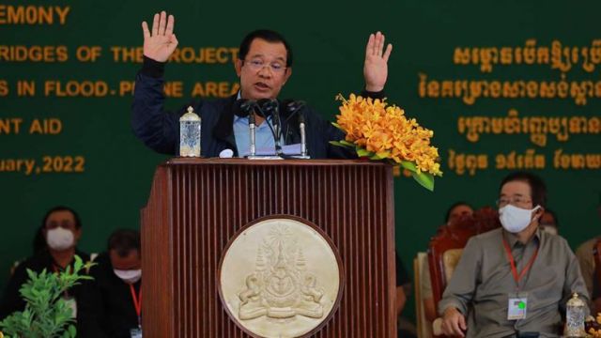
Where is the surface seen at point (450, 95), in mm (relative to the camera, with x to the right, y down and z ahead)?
(1013, -499, 16027)

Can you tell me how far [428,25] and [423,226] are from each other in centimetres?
136

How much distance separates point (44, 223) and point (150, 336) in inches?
286

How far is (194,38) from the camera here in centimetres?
1569

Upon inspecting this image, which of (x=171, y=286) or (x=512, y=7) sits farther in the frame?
(x=512, y=7)

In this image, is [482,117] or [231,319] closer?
[231,319]

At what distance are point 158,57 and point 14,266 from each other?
7417 mm

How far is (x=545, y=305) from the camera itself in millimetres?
11240

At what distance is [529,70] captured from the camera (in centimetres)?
1615

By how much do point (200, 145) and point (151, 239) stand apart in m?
0.34

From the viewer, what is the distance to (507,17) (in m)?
16.2

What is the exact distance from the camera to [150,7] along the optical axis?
15641 millimetres

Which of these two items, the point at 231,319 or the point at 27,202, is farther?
the point at 27,202

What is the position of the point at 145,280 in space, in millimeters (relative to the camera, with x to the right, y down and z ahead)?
(-505, 361, 7697)

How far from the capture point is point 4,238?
15.4 metres

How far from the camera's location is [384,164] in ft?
23.0

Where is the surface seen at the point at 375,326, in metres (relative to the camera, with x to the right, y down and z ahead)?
(0.22, 0.46, 6.99)

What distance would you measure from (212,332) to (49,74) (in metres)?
8.87

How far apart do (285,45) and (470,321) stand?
3421mm

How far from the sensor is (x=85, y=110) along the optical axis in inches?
610

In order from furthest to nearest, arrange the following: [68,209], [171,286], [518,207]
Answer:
[68,209]
[518,207]
[171,286]

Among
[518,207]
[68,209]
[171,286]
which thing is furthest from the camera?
[68,209]

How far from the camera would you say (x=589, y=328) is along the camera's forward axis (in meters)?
9.80
